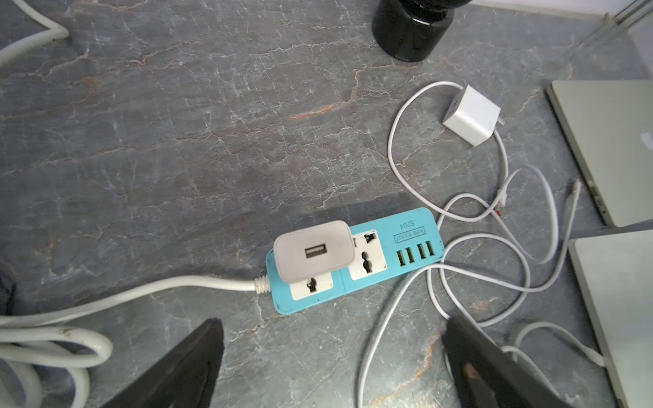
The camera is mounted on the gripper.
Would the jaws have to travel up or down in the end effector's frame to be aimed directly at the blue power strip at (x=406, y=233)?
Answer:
down
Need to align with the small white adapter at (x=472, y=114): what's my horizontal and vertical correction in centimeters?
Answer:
17.0 to the right, then 5.2 up
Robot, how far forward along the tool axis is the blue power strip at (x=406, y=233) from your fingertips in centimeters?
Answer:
11.5
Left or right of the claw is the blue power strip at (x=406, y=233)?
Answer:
right
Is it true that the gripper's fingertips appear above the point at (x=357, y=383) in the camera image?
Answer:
yes
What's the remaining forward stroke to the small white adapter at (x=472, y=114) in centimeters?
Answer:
22.3
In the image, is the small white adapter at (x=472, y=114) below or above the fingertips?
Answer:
above
